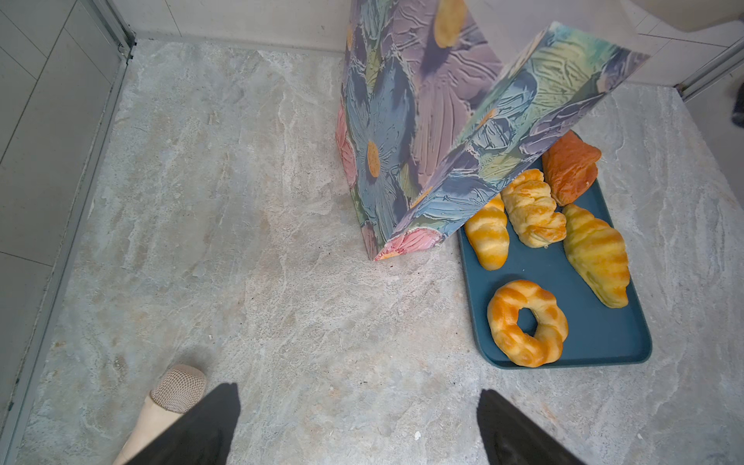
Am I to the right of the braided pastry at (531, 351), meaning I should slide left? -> No
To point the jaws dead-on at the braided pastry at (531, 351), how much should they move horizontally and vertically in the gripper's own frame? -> It's 221 mm to the right and 171 mm down in the gripper's frame.
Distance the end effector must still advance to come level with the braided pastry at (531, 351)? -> 176 mm along the approach axis.
